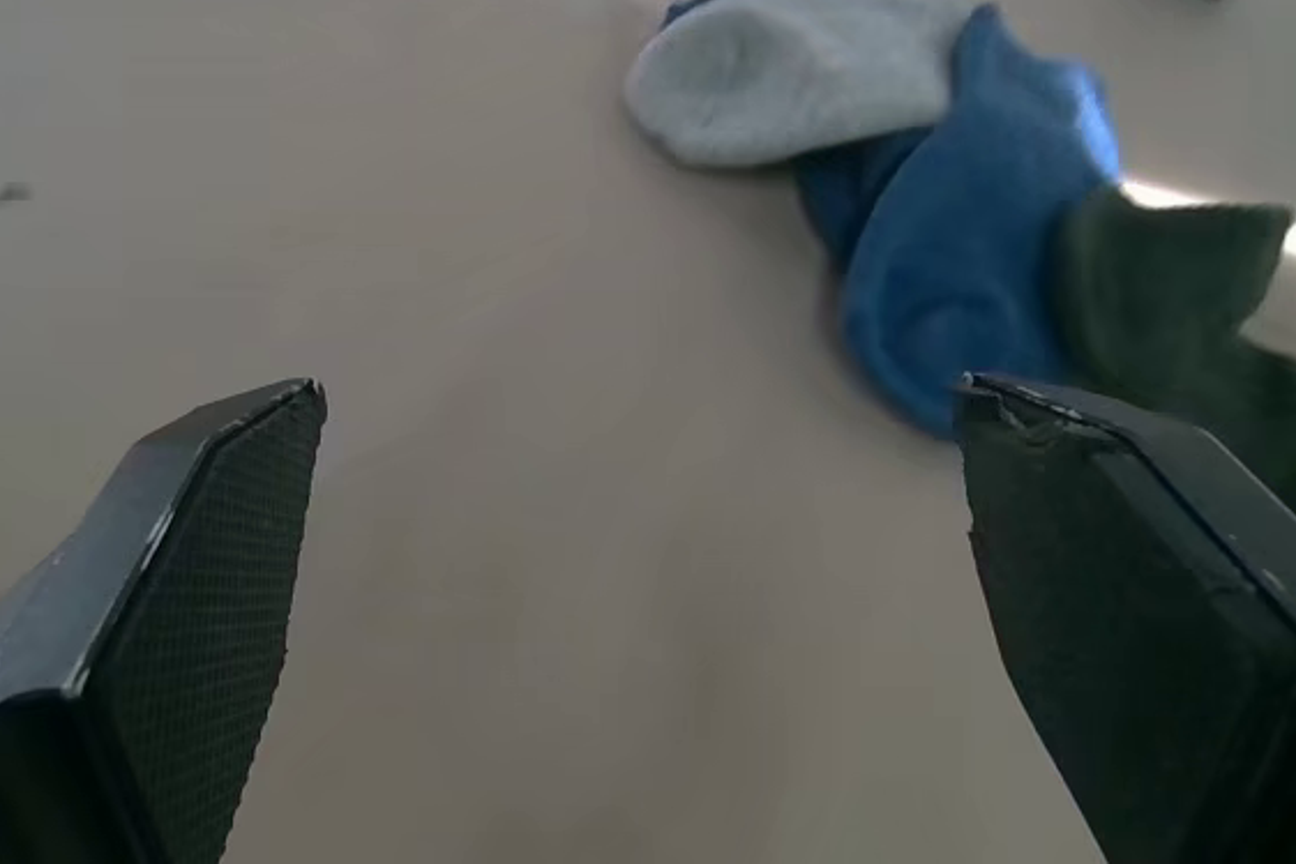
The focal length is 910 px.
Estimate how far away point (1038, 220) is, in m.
0.256
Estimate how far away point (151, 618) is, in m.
0.061
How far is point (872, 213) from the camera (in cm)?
24.3
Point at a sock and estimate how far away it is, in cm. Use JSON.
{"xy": [757, 74], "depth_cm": 27.3}
